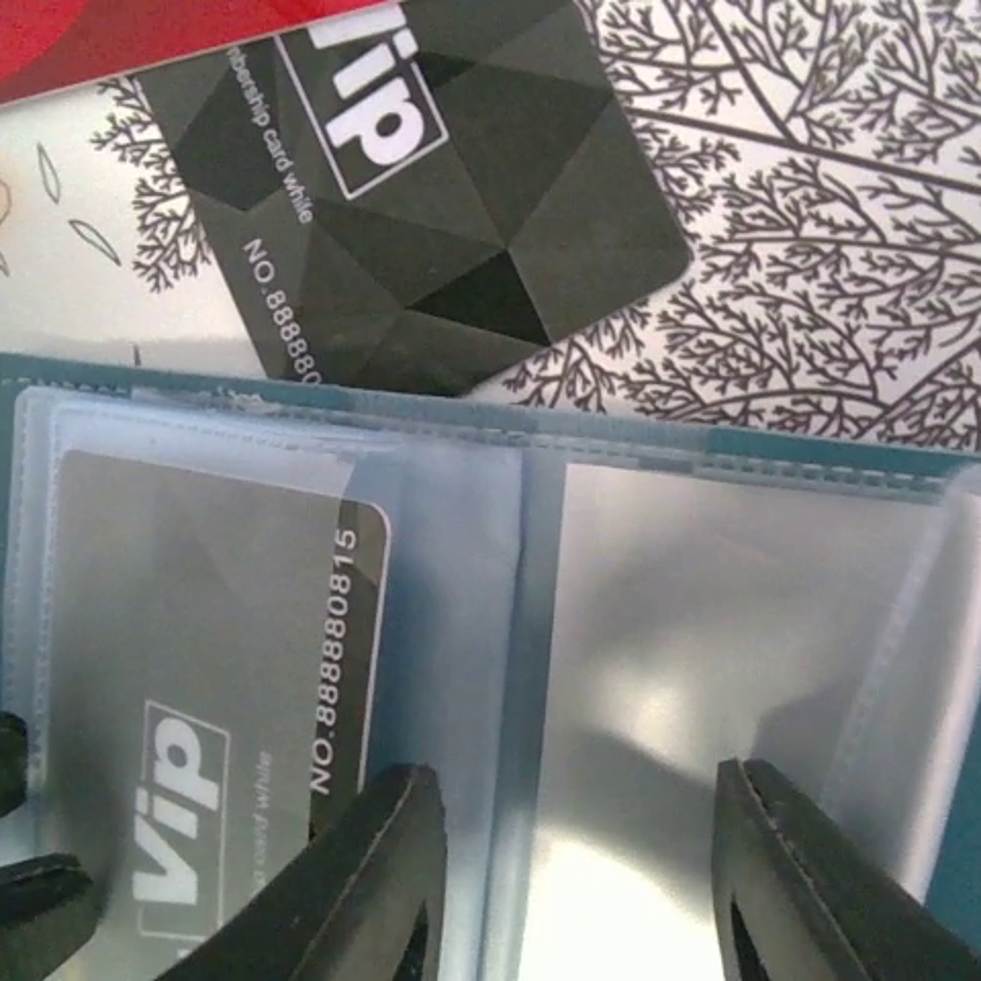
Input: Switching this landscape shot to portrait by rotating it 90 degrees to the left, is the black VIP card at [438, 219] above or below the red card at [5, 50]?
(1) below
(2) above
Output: 2
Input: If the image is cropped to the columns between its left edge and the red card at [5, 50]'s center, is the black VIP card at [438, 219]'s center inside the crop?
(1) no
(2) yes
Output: 1
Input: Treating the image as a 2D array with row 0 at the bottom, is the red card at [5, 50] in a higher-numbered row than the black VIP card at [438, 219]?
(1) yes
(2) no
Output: 1
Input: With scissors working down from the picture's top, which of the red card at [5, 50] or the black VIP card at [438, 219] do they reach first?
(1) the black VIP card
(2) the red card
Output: 2
